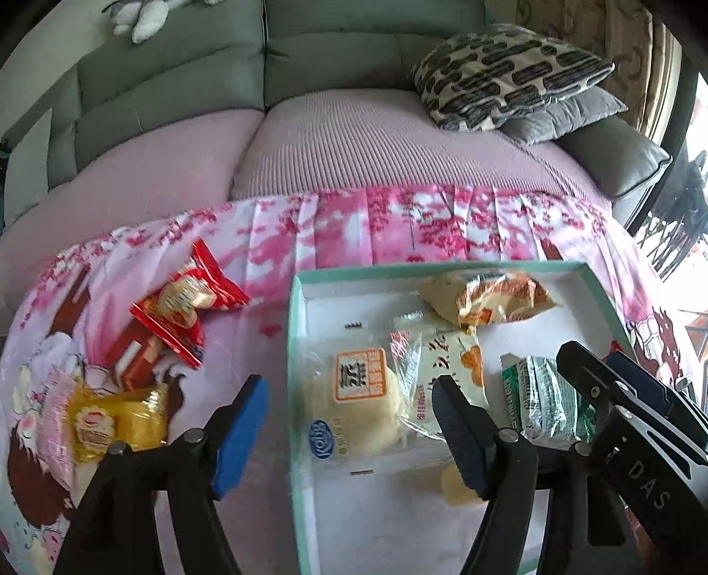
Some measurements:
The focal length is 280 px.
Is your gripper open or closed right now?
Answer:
My gripper is open, with its fingers spread apart.
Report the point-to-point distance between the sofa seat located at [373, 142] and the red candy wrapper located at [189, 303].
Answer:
14.2 inches
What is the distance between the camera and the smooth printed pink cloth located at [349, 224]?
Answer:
10.9 inches
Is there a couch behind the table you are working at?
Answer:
Yes, there is a couch behind the table.
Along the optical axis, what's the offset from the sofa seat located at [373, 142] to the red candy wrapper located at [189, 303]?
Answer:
-9.0 inches
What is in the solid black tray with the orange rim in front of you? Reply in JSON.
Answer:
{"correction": "The tray is not black with an orange rim; it is white inside with a green rim.", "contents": "several wrapped snack packets"}
